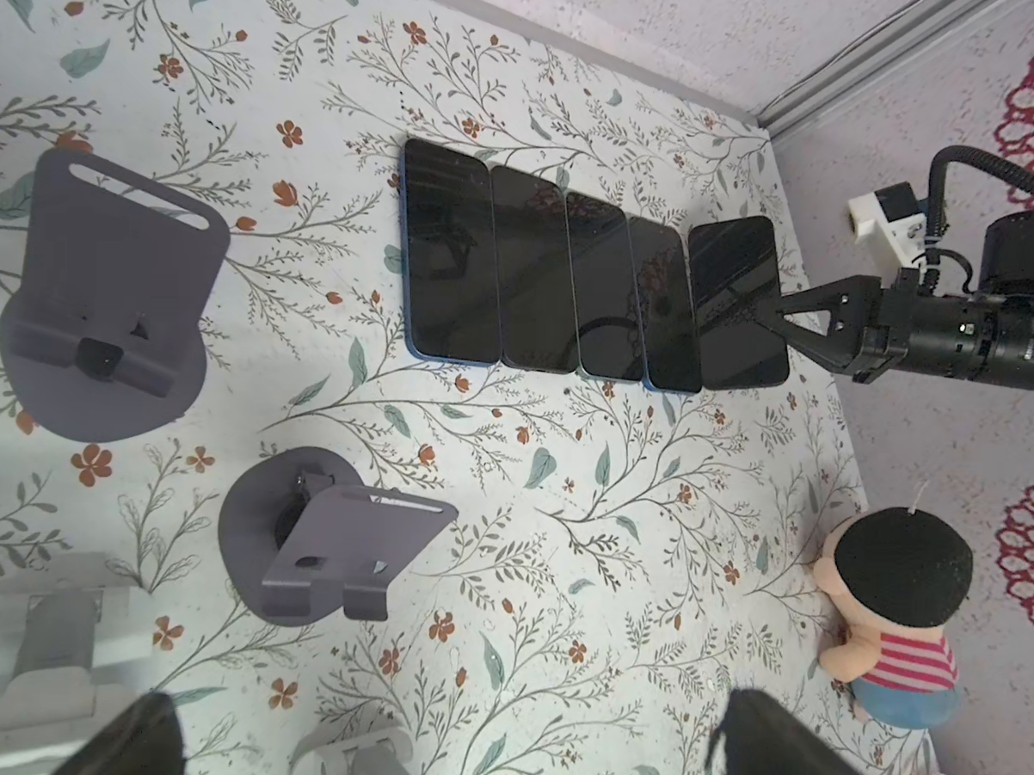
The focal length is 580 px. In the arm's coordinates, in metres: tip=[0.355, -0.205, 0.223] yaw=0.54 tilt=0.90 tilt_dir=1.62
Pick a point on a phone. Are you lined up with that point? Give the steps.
Phone: at (448, 242)
Spot straight below the gripper: (213, 636)
Gap right in the picture ≈ 0.121 m
Gap up in the picture ≈ 0.228 m
Picture right, in the arm's axes = (cos(yaw), sin(yaw)) = (cos(0.54), sin(0.54)) = (0.858, 0.514)
Picture up, in the arm's axes = (-sin(yaw), cos(yaw)) = (-0.514, 0.858)
Move = gap right × picture right + gap up × picture up = 0.121 × (0.858, 0.514) + 0.228 × (-0.514, 0.858) = (-0.013, 0.258) m
Target = tip + move = (0.355, -0.205) + (-0.013, 0.258) = (0.342, 0.053) m
Length of the move = √((-0.013)² + 0.258²) = 0.258 m
Lined up (within 0.02 m)? 0.258 ≥ 0.02, so no
